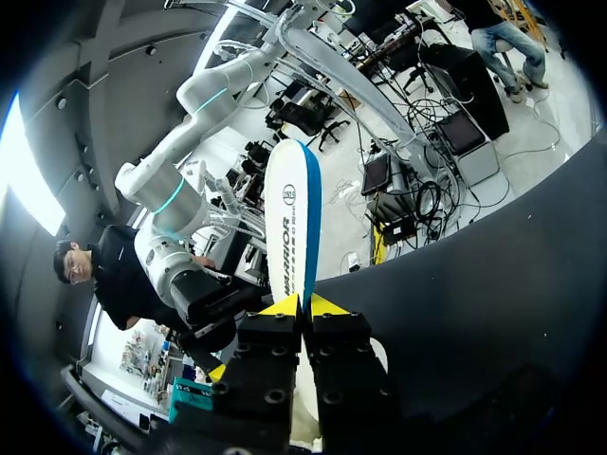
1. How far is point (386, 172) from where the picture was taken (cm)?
97.9 cm
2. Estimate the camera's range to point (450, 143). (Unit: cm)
68.1 cm
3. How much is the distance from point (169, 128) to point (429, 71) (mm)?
5142 mm
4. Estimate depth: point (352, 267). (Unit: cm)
132.7 cm
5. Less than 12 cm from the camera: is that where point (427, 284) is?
no
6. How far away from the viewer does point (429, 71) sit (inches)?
31.4 in
